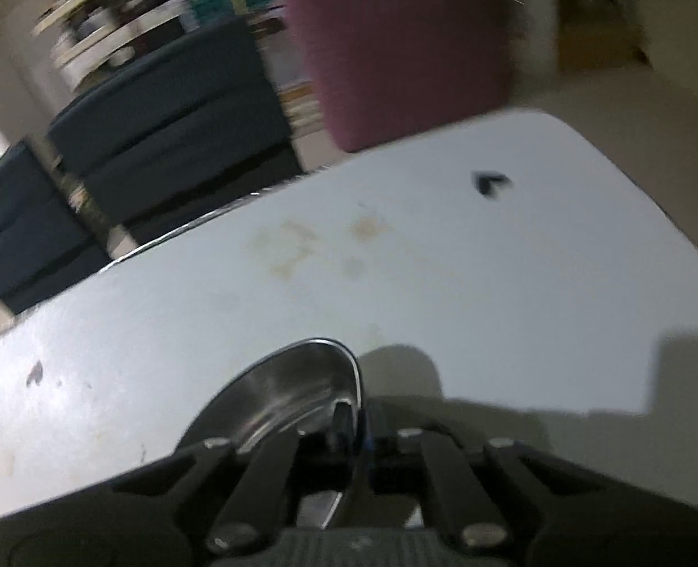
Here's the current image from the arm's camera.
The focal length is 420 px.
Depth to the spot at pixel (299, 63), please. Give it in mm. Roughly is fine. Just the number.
1691
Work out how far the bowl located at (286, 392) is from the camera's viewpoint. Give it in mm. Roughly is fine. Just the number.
190
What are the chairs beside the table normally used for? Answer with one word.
Sitting
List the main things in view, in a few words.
Table, metal bowl, chairs, black gripper
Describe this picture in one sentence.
A black gripper is at a shiny metal bowl on a stained white table, with dark chairs and a maroon seat behind it.
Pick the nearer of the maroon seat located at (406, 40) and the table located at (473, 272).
table
